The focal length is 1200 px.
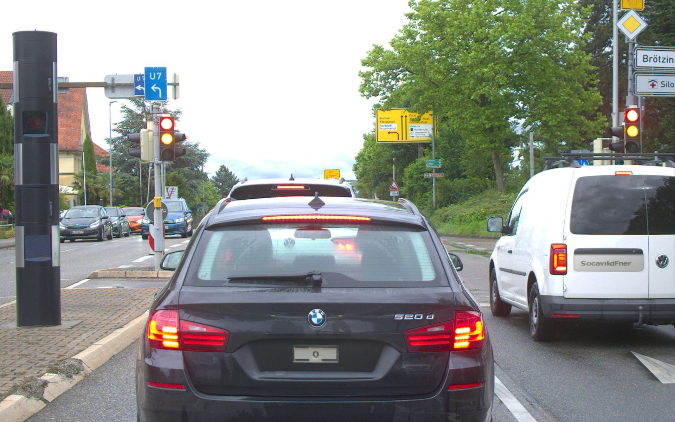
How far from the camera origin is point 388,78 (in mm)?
57632

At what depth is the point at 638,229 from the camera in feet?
38.2

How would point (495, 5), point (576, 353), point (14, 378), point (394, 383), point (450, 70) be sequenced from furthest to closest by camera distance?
point (450, 70) > point (495, 5) > point (576, 353) > point (14, 378) > point (394, 383)

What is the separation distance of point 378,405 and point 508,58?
160ft

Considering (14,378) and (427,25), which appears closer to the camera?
(14,378)

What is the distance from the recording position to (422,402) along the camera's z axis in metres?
5.43

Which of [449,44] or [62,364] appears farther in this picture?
[449,44]

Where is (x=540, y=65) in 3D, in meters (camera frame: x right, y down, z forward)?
(9.04, -6.15, 52.96)

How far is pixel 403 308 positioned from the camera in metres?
5.45

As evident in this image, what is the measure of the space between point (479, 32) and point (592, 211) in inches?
1667

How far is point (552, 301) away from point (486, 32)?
4125cm

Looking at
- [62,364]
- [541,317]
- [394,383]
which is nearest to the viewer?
[394,383]

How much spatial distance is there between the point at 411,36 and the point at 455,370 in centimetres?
5071

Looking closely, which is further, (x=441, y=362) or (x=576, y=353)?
(x=576, y=353)

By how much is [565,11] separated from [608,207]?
1630 inches

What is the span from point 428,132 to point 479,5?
16804 millimetres

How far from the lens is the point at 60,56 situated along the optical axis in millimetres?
12412

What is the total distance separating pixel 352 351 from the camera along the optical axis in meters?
5.48

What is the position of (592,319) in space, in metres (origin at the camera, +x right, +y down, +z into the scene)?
(2.43, 1.06, 11.35)

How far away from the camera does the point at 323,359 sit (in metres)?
5.47

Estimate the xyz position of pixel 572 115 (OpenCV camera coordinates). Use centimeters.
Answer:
(1065, -404, 5405)

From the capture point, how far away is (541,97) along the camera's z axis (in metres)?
54.6

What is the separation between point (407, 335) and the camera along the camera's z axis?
18.3 ft
